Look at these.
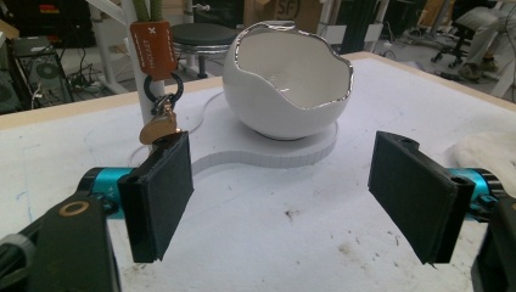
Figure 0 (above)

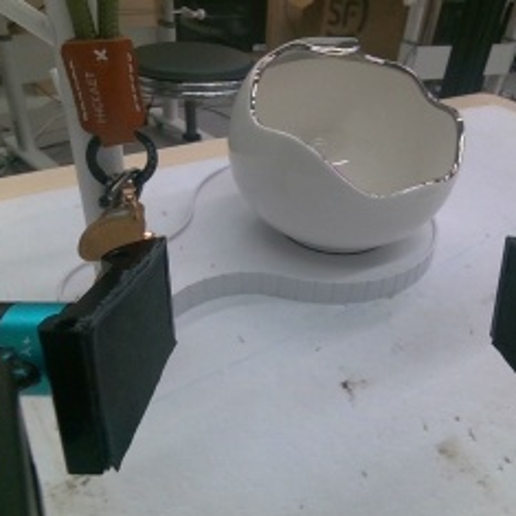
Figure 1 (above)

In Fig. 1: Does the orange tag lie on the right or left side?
Left.

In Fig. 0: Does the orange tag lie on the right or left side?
Left.

